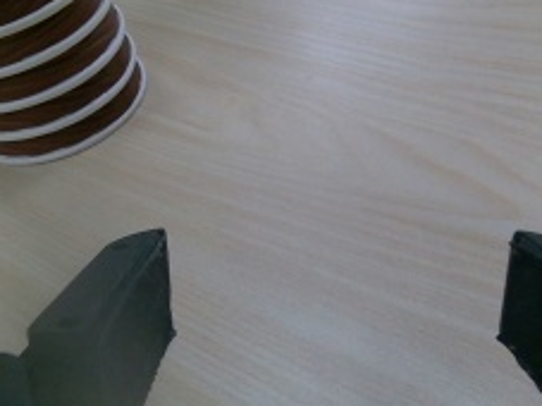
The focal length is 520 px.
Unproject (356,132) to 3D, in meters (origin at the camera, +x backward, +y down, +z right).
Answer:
(-0.213, -0.029, 0.035)

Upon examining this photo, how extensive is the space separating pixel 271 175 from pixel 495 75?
4.28 inches

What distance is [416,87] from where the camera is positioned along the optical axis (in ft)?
0.743

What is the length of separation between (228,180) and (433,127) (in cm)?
8.5

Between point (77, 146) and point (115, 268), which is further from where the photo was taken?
point (77, 146)

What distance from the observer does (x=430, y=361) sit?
146 mm

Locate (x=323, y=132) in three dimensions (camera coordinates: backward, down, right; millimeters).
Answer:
(-216, -29, 22)

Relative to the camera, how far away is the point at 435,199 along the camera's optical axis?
18.5cm

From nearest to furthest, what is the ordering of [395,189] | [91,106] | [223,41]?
1. [395,189]
2. [91,106]
3. [223,41]

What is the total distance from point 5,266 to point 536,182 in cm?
19.6

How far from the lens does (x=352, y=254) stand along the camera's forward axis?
17.5 centimetres

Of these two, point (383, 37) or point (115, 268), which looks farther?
point (383, 37)

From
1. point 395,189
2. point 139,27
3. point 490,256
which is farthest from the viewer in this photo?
point 139,27

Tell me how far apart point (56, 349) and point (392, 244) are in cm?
12.8

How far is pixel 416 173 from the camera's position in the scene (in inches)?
7.63

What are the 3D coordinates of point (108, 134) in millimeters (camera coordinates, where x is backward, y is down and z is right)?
(-235, -30, -72)

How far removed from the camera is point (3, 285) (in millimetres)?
189

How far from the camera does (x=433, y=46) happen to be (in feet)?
0.798

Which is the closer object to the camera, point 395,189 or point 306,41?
point 395,189

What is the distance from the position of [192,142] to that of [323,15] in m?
0.106

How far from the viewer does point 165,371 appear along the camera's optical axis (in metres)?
0.157

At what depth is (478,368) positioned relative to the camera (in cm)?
14.2

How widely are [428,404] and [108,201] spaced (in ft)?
0.462
